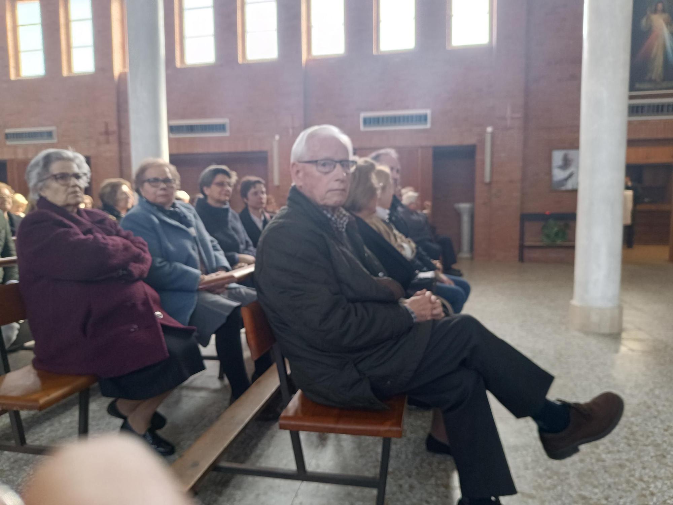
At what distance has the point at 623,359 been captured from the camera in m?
3.42

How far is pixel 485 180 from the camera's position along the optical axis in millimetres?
9516

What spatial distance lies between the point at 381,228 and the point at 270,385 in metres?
0.98

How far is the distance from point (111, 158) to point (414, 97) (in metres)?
6.33

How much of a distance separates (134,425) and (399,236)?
1.75m

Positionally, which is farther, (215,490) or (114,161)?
(114,161)

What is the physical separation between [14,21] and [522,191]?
444 inches

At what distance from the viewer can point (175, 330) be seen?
7.32ft

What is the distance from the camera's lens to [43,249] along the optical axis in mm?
1989

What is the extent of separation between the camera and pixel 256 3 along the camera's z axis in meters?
10.2

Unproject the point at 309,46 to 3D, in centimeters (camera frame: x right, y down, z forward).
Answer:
(-53, -404, 1027)

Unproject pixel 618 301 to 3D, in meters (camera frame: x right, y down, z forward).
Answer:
(2.25, 0.39, 4.16)

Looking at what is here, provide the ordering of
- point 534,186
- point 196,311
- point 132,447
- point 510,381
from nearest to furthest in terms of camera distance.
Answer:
point 132,447
point 510,381
point 196,311
point 534,186

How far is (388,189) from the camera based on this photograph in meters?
3.21

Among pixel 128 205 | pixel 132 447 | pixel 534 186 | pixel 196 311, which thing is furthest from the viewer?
pixel 534 186

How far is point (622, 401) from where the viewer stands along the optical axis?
1815 millimetres

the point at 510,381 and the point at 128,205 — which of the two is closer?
the point at 510,381

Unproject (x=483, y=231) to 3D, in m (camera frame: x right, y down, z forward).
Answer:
(2.72, -0.40, 9.66)

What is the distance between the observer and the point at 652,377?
3.06 m

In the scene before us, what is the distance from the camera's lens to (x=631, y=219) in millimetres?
10266

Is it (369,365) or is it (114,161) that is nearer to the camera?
(369,365)

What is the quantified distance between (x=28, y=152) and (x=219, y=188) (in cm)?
981

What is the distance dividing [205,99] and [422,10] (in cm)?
453
